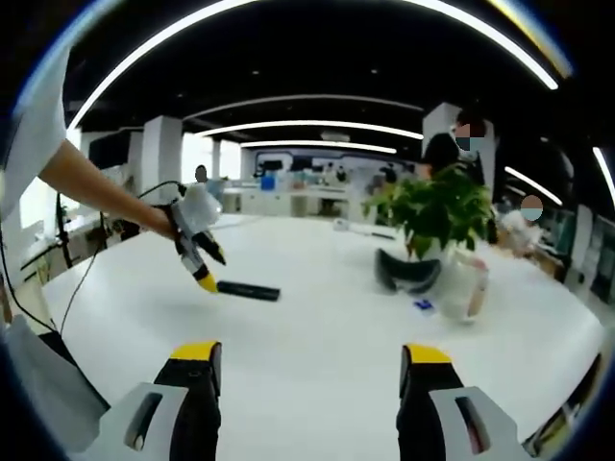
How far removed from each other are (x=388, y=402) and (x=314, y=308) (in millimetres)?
234

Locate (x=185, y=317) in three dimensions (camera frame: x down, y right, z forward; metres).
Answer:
(0.134, -0.235, 0.318)

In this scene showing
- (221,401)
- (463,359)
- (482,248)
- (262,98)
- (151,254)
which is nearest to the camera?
(221,401)

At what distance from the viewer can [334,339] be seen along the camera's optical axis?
1.012ft

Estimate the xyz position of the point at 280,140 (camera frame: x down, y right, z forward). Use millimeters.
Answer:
(-2426, -671, 4152)

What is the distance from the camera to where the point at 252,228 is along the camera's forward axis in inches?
36.45

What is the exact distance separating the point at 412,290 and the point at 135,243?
1.045 metres

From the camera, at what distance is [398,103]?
245.6 cm

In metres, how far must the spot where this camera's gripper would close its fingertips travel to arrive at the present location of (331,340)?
0.205

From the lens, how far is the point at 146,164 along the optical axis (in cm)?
255.3

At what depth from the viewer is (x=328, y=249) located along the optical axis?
71.0 cm

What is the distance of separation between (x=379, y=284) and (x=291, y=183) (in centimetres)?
302.6

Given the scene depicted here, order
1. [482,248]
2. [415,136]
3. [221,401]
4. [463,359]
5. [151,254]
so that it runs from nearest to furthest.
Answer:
[221,401] < [463,359] < [151,254] < [482,248] < [415,136]

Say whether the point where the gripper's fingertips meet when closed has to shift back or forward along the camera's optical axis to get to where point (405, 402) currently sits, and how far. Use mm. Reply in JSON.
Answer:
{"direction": "back", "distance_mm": 70}

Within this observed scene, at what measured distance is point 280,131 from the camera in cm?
408.0

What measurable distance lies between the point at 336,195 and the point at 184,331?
2635mm

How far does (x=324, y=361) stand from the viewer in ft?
0.867

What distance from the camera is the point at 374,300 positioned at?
421mm

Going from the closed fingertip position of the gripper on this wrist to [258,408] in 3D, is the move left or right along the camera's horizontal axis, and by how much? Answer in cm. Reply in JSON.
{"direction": "left", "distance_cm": 7.2}

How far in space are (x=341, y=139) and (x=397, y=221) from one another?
4186mm

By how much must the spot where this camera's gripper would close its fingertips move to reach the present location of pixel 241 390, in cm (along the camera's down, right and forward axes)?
(13.0, -9.9, 7.6)

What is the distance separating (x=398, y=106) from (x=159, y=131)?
414.4 cm

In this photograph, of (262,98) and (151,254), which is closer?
(151,254)

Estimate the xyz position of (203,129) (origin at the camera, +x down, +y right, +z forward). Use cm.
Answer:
(-265.3, -239.1, 355.2)

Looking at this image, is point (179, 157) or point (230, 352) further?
point (179, 157)

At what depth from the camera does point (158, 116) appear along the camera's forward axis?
230.2cm

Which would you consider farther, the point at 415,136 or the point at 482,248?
the point at 415,136
